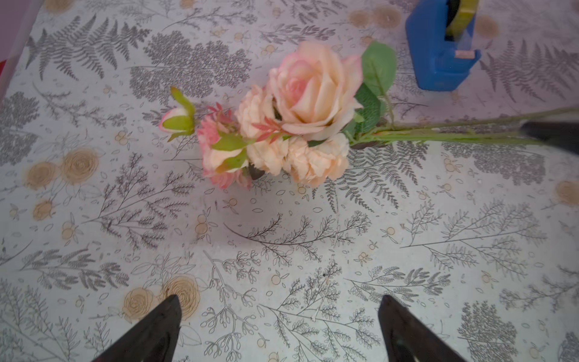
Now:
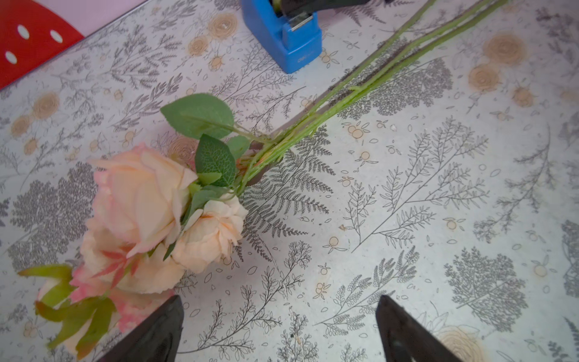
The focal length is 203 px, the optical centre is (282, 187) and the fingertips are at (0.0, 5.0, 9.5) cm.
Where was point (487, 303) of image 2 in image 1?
[482, 348]
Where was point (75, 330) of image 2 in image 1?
[230, 148]
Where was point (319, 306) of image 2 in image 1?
[355, 268]
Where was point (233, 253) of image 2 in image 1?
[310, 188]
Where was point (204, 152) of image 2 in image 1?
[357, 96]
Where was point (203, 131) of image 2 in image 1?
[366, 81]
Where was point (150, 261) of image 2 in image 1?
[280, 143]
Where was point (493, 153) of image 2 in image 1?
[544, 250]
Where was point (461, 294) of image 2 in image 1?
[466, 330]
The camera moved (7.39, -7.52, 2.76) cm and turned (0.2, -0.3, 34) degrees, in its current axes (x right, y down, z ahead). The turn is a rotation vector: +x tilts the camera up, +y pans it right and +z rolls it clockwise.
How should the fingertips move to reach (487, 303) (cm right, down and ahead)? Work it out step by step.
In image 1: (482, 348)
Lens distortion: small
Without the rotation = (482, 348) rotated by (-0.2, 0.3, -34) degrees = (541, 209)
Parallax in y = 209 - 303 = -94 px
Pixels from centre = 209 - 187 = 22 px
Depth = (focal length * move down - pixels from centre * move ahead) / parallax = (203 * (-7.52) - 22 * 2.76) / (-94) = (-1526.56 - 60.72) / (-94) = -1587.28 / (-94) = 16.9 cm
Right of the camera: about 17.2 cm
Down from the camera: about 9.0 cm
Offset = (right, down, depth) - fingertips = (17.2, 9.0, 16.9) - (0.0, 5.0, 9.5) = (17.2, 4.0, 7.4) cm
Would the fingertips close on that exact spot? no
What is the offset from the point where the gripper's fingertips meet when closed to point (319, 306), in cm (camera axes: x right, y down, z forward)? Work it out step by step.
In image 1: (355, 268)
Lens distortion: small
Without the rotation = (355, 268) rotated by (-0.2, 0.3, -34) degrees = (389, 214)
Parallax in y = 214 - 306 = -92 px
Pixels from centre = 214 - 187 = 27 px
Depth = (focal length * move down - pixels from centre * move ahead) / parallax = (203 * (-7.52) - 27 * 2.76) / (-92) = (-1526.56 - 74.52) / (-92) = -1601.08 / (-92) = 17.4 cm
Right of the camera: about 3.2 cm
Down from the camera: about 9.5 cm
Offset = (right, down, depth) - fingertips = (3.2, 9.5, 17.4) - (0.0, 5.0, 9.5) = (3.2, 4.5, 7.9) cm
Would the fingertips close on that exact spot? no
